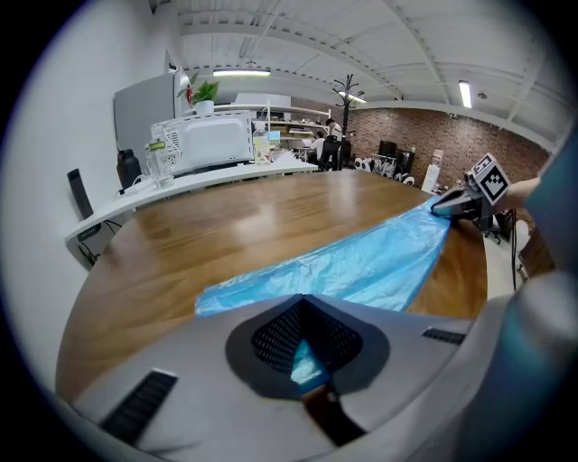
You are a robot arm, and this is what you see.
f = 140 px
How far is the surface at (362,279) from where the picture was taken? Tell me briefly.
Roughly 0.133 m.
Where in the image can you see the white microwave?
(205,139)
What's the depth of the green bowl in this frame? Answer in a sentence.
I can't spot any green bowl.
